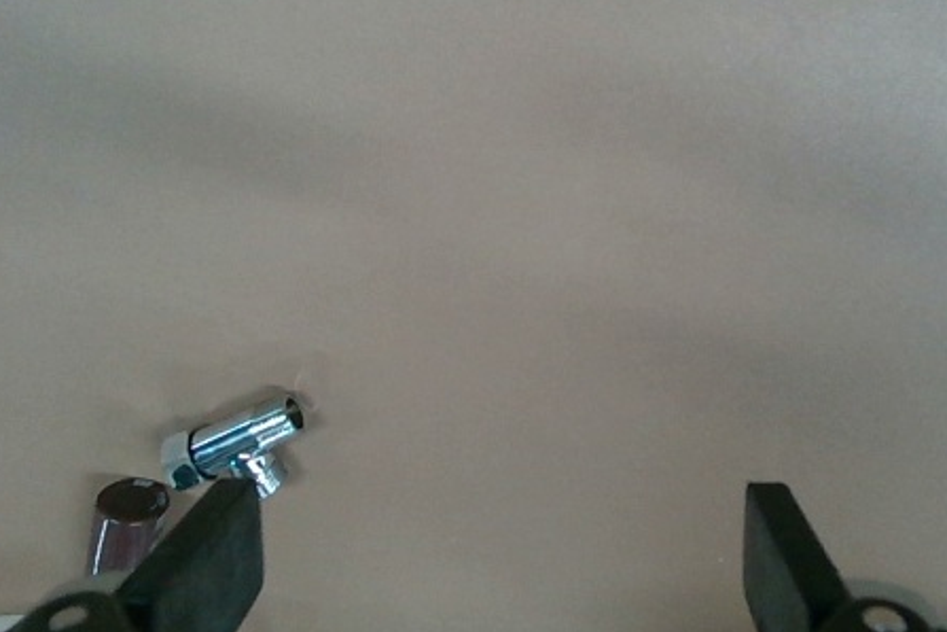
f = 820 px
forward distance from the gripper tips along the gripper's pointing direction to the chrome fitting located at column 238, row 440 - 17.7cm
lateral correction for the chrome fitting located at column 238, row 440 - left
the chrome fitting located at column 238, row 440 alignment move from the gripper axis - 12.3cm to the left / 4.7cm down
